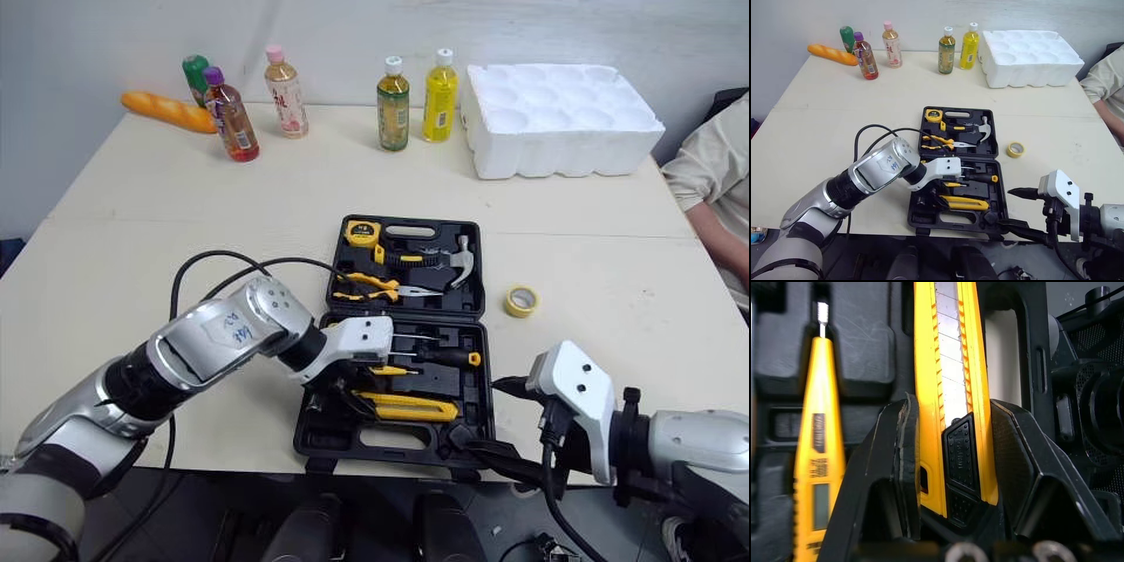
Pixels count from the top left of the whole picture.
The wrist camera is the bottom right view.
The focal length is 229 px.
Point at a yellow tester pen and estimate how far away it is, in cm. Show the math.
Pixel: (815, 457)
Edges: (800, 430), (841, 435)
Size in the image = √((841 − 800)² + (435 − 430)²) = 41 px
True size ≈ 1.5 cm
Depth = focal length × true size / size in the image = 229 × 1.5 / 41 = 8.4 cm
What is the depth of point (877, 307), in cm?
9.9
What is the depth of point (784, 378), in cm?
8.5
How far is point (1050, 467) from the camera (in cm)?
6.1
